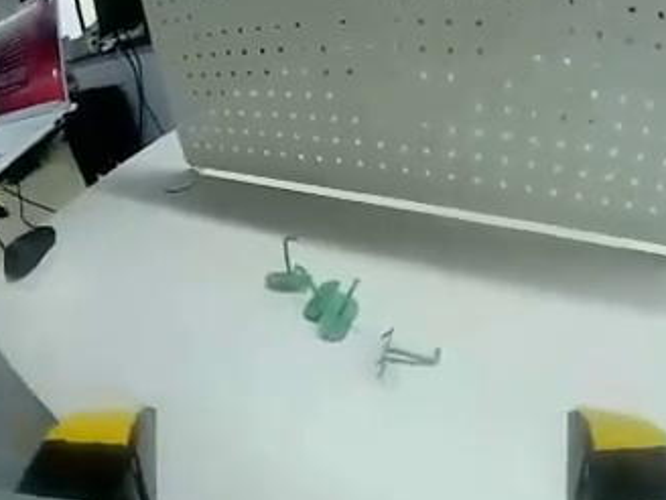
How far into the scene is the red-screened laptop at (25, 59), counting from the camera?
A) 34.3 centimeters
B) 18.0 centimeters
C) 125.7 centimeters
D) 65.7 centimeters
D)

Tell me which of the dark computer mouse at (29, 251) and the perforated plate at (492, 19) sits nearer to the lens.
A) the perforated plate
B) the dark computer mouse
A)

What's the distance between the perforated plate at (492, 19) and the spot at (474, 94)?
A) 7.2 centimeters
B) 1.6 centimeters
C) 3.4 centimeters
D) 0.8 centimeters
A)

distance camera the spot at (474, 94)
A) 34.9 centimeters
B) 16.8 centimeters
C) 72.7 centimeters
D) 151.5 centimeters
A)

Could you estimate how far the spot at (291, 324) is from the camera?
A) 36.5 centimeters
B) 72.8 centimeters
A)

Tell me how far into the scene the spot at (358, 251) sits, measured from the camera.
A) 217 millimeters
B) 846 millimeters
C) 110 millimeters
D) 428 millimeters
D)

